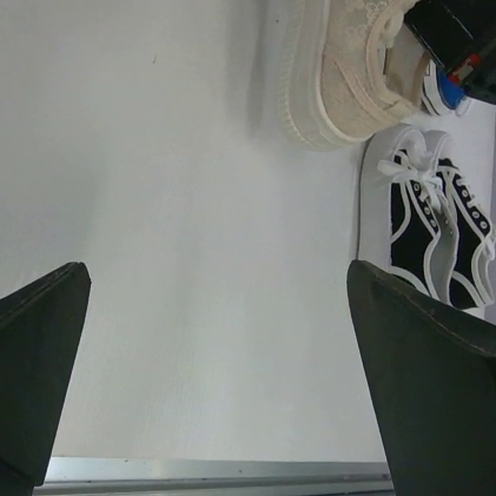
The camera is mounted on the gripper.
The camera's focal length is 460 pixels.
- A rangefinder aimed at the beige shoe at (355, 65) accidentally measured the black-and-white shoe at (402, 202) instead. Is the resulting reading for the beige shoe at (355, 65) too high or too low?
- too high
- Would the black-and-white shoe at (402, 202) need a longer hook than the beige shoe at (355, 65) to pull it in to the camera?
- yes
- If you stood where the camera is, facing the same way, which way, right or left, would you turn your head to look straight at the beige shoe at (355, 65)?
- right
